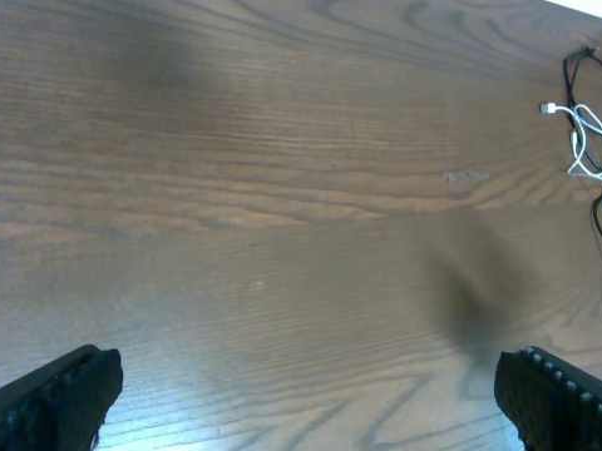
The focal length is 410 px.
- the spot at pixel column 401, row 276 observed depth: 17.8 inches
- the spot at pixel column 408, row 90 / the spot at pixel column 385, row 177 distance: 4.9 inches
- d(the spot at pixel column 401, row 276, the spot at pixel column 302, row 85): 9.2 inches
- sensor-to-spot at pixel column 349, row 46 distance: 18.5 inches
